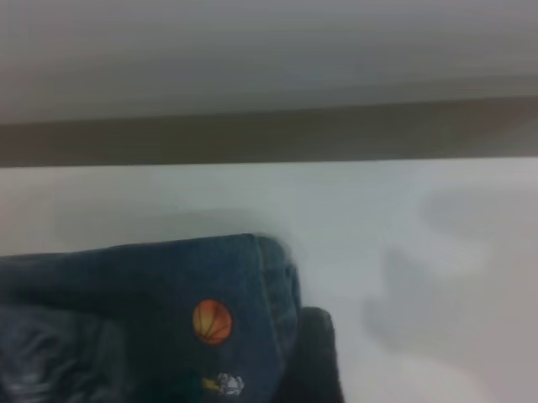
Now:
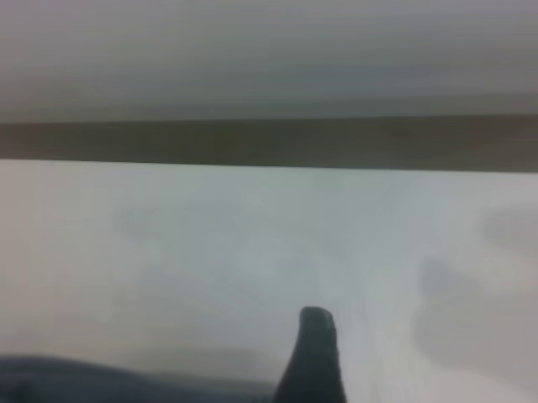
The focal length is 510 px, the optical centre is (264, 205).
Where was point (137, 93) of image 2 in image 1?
[37, 91]
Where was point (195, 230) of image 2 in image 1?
[106, 232]
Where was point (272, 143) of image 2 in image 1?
[184, 137]
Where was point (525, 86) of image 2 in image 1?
[424, 73]
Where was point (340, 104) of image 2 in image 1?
[249, 96]
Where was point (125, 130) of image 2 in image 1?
[27, 130]
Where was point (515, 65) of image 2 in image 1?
[412, 53]
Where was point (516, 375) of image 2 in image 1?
[426, 353]
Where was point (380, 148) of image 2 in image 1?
[290, 139]
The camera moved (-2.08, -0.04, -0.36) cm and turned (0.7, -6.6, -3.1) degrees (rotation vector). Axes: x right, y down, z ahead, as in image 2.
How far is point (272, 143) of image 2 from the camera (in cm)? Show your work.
Match in image 1: (184, 137)
Lens distortion: small
Corrected for the turn = (184, 137) rotated by (-0.7, 6.6, 3.1) degrees = (247, 141)
Disparity in x = 247 − 272 = -25 px
Pixels from centre = 247 − 264 = -17 px
Depth = (focal length × move right − pixels from centre × move ahead) ÷ disparity = (510 × (-2.08) − (-17) × (-0.36)) ÷ (-25) = (-1060.8 − 6.12) ÷ (-25) = -1066.92 ÷ (-25) = 42.7 cm
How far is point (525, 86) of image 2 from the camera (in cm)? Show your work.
Match in image 1: (424, 73)
Lens distortion: small
Corrected for the turn = (424, 73) rotated by (-0.7, 6.6, 3.1) degrees = (498, 85)
Disparity in x = 498 − 525 = -27 px
Pixels from centre = 498 − 264 = 234 px
Depth = (focal length × move right − pixels from centre × move ahead) ÷ disparity = (510 × (-2.08) − 234 × (-0.36)) ÷ (-27) = (-1060.8 − (-84.24)) ÷ (-27) = -976.56 ÷ (-27) = 36.2 cm
